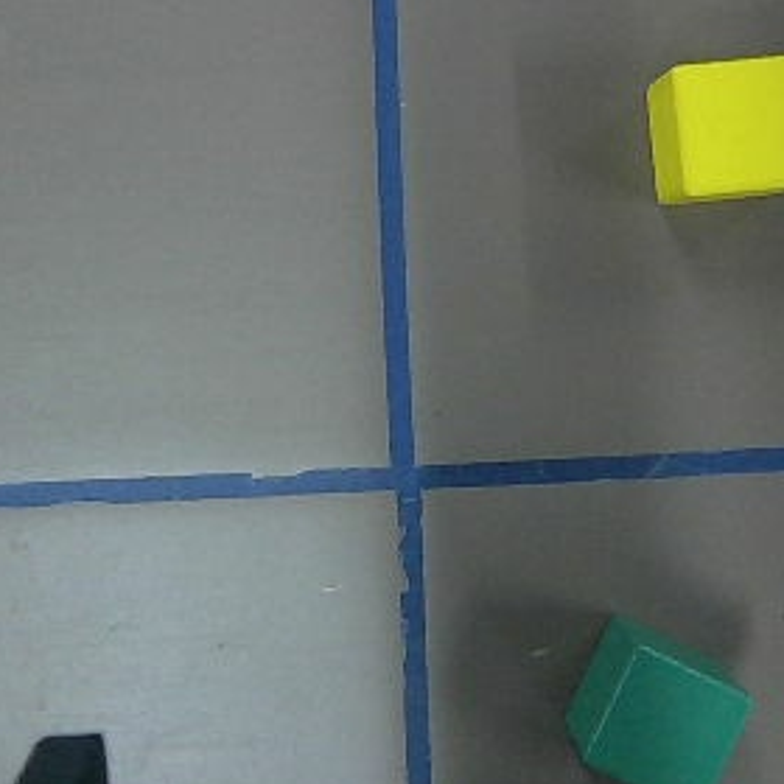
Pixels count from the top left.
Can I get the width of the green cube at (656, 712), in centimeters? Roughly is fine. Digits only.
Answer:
6
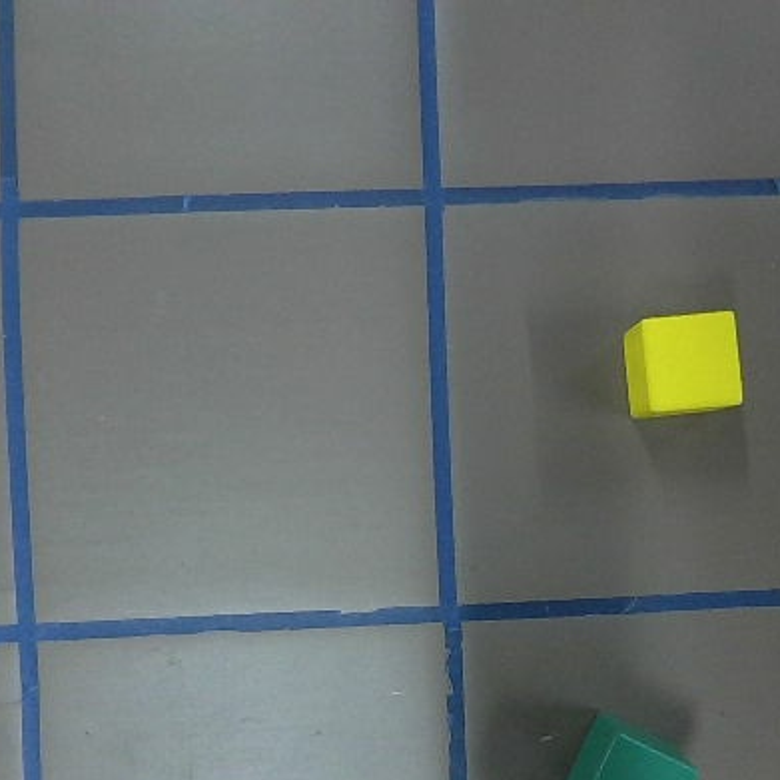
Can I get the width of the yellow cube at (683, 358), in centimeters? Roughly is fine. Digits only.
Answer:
6
